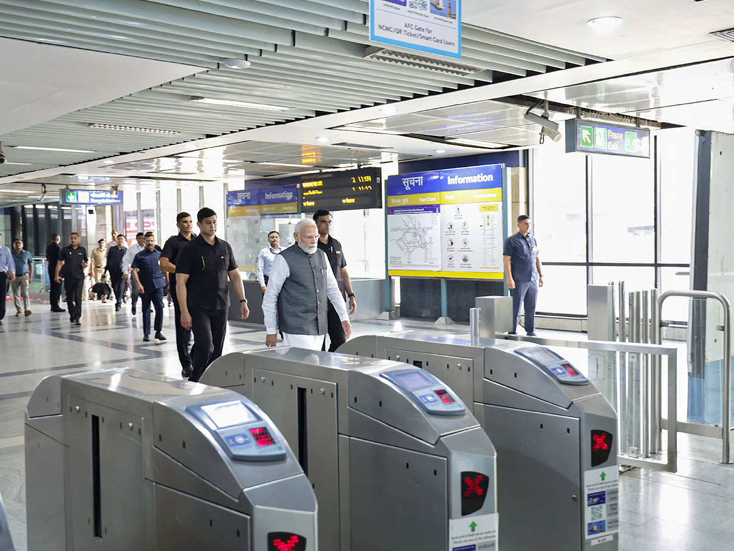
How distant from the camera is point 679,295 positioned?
4.49m

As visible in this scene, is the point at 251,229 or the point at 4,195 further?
the point at 4,195

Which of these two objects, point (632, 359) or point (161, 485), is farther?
point (632, 359)

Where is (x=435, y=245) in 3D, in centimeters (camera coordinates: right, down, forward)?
(109, -49, 1130)

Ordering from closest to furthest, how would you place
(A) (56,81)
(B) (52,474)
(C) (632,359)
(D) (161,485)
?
(D) (161,485), (B) (52,474), (C) (632,359), (A) (56,81)

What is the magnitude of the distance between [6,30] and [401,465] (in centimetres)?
386

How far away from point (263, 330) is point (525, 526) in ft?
27.0

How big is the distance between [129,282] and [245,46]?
1213cm

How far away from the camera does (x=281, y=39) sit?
15.9 ft

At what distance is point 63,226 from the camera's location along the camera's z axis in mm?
22151

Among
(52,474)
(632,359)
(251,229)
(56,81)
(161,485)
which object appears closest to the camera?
(161,485)

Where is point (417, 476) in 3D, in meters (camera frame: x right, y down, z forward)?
(0.17, 0.69, 2.42)

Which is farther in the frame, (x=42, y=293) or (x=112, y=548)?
(x=42, y=293)

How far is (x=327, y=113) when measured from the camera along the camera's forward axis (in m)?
7.61

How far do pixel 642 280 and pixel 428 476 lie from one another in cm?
874

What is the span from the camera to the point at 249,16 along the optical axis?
14.3 feet

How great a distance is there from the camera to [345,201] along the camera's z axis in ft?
38.5

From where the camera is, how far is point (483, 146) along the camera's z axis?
33.9 feet

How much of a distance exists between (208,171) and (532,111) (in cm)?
717

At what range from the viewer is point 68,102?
6509 mm

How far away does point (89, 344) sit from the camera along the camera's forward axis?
9.55m

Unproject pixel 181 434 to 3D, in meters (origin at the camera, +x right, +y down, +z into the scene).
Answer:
(-0.50, 0.43, 1.90)

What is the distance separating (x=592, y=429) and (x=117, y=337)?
8721 millimetres
